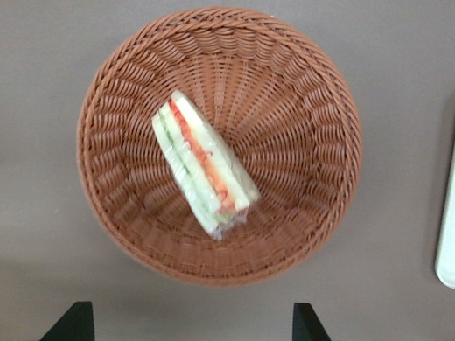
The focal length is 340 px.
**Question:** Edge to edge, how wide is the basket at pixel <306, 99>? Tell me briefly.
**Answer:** Looks like 0.288 m.

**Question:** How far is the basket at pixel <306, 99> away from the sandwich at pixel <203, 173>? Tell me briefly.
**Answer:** About 0.146 m apart.

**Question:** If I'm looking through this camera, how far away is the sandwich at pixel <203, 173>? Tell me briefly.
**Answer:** I'd say 0.305 m.

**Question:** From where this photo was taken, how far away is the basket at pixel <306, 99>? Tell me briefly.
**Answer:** Roughly 0.360 m.

